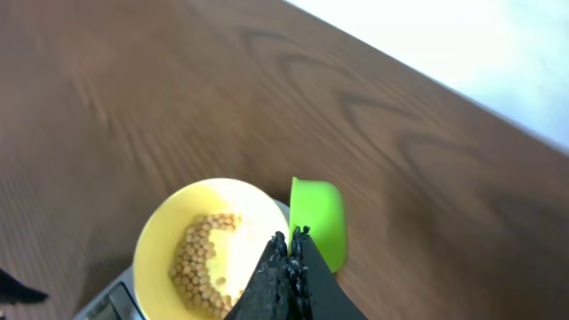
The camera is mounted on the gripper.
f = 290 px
Point (358,167) is at a depth of 0.327 m.
The camera is separated from point (479,129) by 0.336 m.
Seen from the camera, of point (199,72) and point (397,241) the further one is point (199,72).
